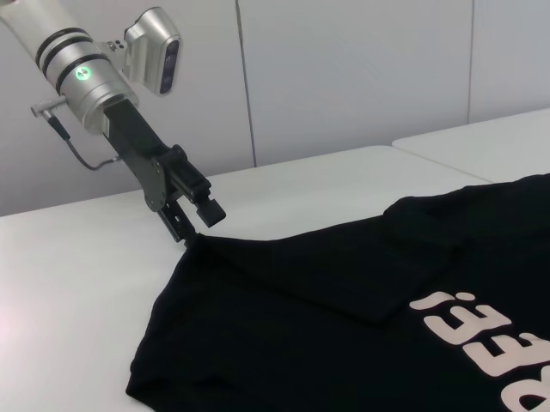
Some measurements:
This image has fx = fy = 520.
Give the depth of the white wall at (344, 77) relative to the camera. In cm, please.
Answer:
85.5 cm.
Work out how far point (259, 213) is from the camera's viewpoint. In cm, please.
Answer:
61.6 cm.
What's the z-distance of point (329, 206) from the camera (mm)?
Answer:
614 mm.
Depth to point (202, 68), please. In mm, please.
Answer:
789 mm.
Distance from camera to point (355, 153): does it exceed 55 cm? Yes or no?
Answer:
Yes.
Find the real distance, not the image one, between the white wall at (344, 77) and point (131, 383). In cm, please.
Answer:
64.1 cm.
